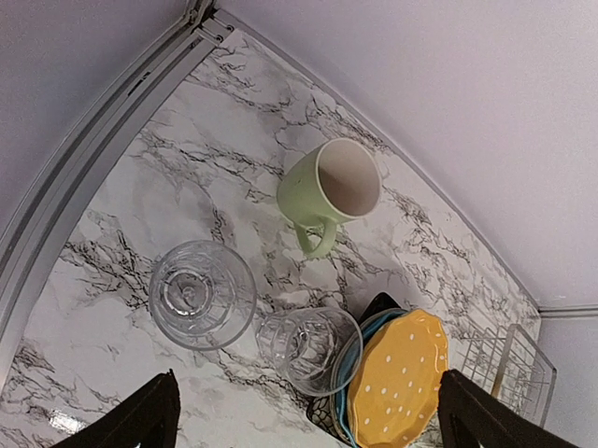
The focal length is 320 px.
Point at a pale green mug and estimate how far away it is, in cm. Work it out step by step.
Pixel: (333, 186)
Edges: (294, 225), (369, 153)
Size in the image = √((369 - 294)² + (225 - 153)²) = 104 px
Real size ≈ 11.5 cm
Depth = focal length · real size / size in the image = 320 · 11.5 / 104 = 35.4 cm
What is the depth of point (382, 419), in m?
0.33
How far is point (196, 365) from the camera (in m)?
0.29
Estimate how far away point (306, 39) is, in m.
0.39
